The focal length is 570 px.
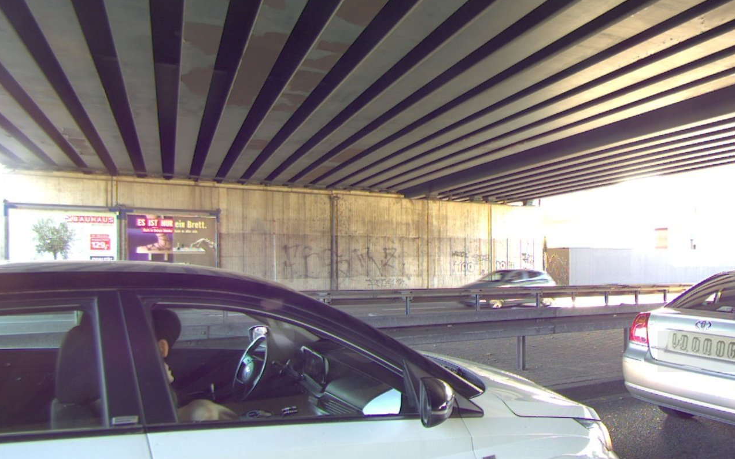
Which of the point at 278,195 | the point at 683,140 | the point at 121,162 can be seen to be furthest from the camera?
the point at 278,195

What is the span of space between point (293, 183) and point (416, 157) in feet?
25.4

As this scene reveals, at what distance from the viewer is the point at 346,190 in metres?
28.2

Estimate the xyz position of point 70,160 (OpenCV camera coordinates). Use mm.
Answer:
(-11412, -2513, 22844)

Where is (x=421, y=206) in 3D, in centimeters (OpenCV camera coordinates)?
(291, -115, 3023)

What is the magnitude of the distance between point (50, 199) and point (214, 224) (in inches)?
240

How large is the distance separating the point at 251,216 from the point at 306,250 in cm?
295

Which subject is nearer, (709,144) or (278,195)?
(709,144)

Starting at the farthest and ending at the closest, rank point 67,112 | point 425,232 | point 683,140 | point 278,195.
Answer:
point 425,232 → point 278,195 → point 683,140 → point 67,112

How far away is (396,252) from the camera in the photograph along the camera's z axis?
96.4 feet

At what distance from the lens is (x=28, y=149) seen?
2039 centimetres

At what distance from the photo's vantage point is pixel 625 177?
87.0 feet

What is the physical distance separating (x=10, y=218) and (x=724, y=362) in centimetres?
2381

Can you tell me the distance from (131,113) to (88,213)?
30.9ft

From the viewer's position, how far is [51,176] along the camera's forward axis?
2255 cm

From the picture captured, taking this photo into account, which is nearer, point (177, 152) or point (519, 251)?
point (177, 152)

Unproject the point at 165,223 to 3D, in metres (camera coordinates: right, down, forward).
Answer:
(-8.38, -0.22, 24.27)

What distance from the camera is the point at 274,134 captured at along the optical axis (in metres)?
20.7

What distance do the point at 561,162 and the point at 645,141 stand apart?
462 cm

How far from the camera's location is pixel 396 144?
1898 centimetres

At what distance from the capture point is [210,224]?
25.1 m

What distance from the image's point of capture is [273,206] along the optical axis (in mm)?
26519

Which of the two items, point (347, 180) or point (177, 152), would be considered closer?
point (177, 152)
